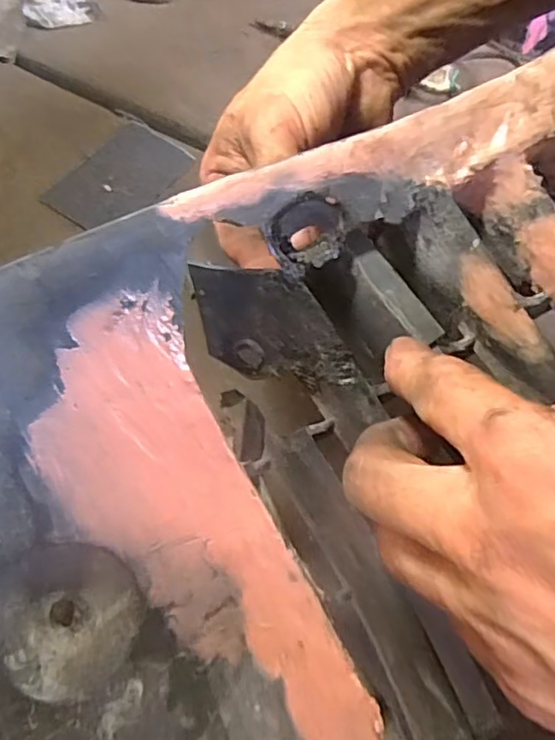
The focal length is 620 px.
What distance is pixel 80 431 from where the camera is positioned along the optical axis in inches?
9.37

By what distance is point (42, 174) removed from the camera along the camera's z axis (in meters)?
0.445

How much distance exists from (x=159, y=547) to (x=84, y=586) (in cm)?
4.4

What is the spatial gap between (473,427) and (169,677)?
0.533ft

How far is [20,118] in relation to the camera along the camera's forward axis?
47.3 centimetres

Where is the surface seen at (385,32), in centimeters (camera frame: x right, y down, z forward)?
(4.8, -15.4, 27.2)

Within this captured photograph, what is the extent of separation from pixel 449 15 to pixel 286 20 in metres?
0.381

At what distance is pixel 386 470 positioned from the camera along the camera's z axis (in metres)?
0.189

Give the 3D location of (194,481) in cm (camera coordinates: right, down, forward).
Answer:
(-3.4, 4.2, 24.8)

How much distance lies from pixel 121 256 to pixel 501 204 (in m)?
0.136

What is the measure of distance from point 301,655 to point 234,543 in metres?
0.045

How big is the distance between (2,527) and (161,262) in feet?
0.410

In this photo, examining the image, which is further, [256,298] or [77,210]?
[77,210]

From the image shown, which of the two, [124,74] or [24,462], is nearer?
[24,462]

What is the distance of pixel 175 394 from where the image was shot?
238 millimetres

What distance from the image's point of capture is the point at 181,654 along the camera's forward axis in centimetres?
25.3

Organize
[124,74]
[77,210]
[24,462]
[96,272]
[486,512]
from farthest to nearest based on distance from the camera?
[124,74]
[77,210]
[24,462]
[96,272]
[486,512]

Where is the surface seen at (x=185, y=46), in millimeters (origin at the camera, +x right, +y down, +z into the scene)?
(-92, -325, 577)

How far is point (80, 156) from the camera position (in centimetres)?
46.0

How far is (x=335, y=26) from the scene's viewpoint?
264 mm

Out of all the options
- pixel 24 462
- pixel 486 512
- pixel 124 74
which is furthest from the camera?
pixel 124 74

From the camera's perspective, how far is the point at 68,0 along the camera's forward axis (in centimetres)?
56.4
